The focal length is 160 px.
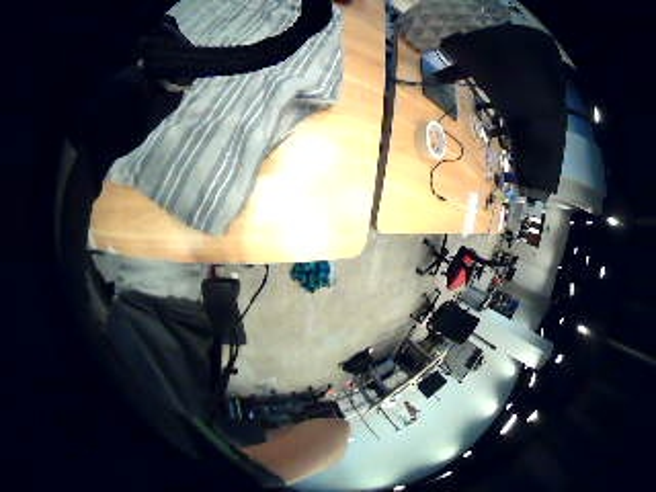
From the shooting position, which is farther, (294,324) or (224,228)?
(294,324)

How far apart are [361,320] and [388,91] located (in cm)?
177.8

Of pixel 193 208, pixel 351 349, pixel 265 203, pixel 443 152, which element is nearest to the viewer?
pixel 193 208

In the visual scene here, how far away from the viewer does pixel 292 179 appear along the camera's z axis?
21.5 cm

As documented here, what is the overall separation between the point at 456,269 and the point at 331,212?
1.666 meters

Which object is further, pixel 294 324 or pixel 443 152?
pixel 294 324

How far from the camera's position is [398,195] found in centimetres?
35.0

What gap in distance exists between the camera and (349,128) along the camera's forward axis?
235mm

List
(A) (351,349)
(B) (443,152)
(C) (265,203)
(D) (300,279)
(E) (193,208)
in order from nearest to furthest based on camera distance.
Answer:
(E) (193,208)
(C) (265,203)
(B) (443,152)
(D) (300,279)
(A) (351,349)

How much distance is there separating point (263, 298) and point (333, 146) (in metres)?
1.152

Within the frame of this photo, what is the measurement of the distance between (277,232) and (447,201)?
52.9 centimetres

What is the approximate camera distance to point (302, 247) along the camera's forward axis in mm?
240

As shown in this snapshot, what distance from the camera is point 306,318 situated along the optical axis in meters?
1.203

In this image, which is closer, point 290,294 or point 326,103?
point 326,103

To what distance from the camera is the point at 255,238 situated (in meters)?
0.210

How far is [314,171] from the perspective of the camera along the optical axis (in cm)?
22.6

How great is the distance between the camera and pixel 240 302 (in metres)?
0.960

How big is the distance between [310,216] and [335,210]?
41mm

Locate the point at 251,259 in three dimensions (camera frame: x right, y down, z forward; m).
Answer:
(-0.117, 0.052, 0.214)

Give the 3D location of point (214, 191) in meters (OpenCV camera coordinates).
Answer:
(-0.136, -0.038, 0.156)

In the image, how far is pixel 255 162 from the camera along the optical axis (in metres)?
0.175

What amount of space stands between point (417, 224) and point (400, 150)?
0.196 meters

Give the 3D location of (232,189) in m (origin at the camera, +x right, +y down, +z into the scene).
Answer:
(-0.117, -0.041, 0.167)
